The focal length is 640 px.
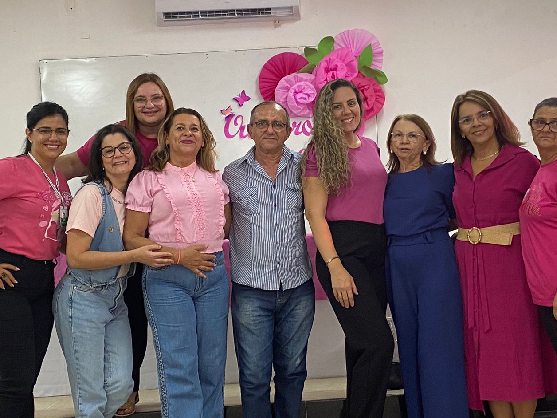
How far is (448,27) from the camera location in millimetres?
4939

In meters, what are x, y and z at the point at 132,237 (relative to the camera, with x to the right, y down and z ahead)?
(-0.55, 0.11, 2.39)

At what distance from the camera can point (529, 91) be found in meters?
4.92

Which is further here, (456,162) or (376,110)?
(376,110)

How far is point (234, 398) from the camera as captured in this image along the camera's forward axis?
2999 millimetres

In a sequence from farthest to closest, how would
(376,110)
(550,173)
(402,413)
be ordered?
(376,110) > (402,413) > (550,173)

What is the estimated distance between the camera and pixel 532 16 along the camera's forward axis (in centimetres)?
490

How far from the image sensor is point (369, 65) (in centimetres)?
484

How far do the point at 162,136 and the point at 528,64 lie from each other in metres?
3.51

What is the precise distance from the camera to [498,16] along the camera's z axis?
4913mm

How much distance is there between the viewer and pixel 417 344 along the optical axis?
2.52 m

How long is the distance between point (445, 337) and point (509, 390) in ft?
1.02

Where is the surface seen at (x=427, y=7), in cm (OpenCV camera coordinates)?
(116, -157, 495)

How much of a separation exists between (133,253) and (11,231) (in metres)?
0.45

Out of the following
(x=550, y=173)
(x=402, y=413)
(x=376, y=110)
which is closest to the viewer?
(x=550, y=173)

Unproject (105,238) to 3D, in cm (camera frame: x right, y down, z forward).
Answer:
(-63, 11, 235)

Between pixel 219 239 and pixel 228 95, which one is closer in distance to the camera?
pixel 219 239

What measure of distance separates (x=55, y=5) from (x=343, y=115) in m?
3.36

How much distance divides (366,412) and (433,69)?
3218mm

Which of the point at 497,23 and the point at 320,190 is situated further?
the point at 497,23

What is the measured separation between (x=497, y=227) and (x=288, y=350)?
3.14ft

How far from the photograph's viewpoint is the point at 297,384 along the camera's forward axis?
256 cm

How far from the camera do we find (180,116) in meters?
2.44
